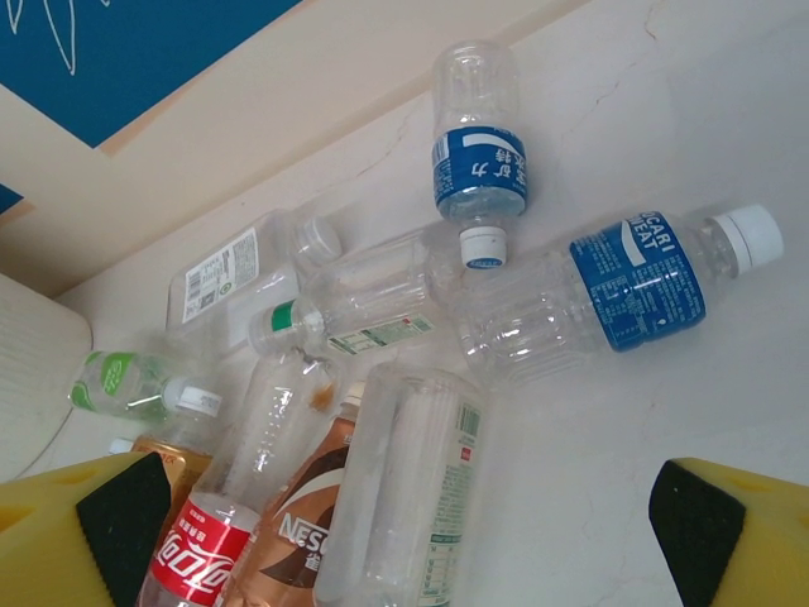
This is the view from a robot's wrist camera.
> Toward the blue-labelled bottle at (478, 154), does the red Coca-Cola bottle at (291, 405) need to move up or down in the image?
up
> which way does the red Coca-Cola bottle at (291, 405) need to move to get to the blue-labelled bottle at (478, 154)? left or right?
right
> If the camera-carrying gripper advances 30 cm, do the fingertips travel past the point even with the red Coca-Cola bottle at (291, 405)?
yes
